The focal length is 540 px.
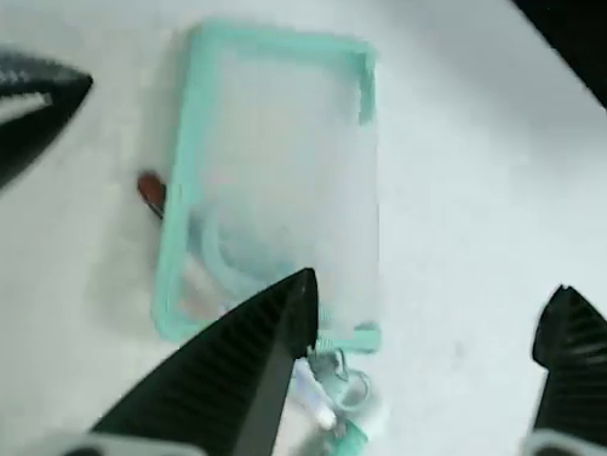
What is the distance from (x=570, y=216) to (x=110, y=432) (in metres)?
0.391

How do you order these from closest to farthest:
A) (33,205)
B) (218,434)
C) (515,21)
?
(218,434), (33,205), (515,21)

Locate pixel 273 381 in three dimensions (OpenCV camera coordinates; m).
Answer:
(-0.006, 0.029, 0.107)

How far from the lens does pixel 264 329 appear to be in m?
0.114

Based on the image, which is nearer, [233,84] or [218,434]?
[218,434]

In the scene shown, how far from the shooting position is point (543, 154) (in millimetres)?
404

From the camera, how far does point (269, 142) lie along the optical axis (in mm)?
354

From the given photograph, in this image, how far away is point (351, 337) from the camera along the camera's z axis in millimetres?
345

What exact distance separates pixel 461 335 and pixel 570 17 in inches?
12.07

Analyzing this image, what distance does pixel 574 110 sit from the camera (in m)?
0.418

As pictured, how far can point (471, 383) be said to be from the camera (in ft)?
1.176

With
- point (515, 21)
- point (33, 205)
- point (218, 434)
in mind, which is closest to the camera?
point (218, 434)

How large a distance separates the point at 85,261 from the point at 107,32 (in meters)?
0.142

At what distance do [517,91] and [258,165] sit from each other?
0.214 m

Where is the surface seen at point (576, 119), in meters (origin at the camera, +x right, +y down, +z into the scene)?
(0.217, -0.086, 0.417)

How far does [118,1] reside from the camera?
350 mm

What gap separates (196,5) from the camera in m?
0.363

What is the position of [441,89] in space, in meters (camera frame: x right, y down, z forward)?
(0.102, -0.103, 0.394)

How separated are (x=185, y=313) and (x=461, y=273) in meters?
0.182

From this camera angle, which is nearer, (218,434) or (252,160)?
(218,434)

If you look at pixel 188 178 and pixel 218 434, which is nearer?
pixel 218 434

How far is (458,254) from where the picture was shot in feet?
1.223

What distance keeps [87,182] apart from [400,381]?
0.223 meters
